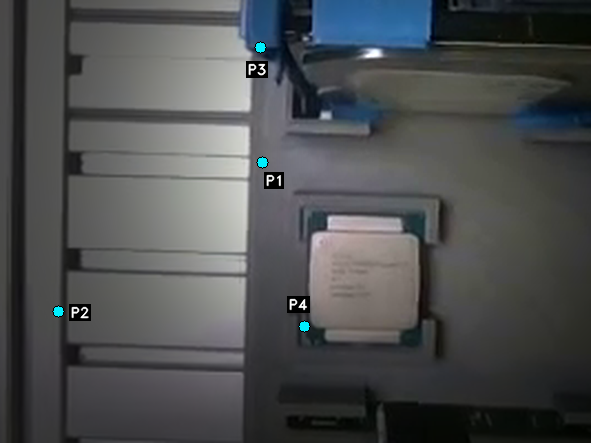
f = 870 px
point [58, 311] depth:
37 cm
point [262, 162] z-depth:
35 cm
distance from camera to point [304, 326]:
34 cm
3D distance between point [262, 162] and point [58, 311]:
11 cm
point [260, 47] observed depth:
19 cm
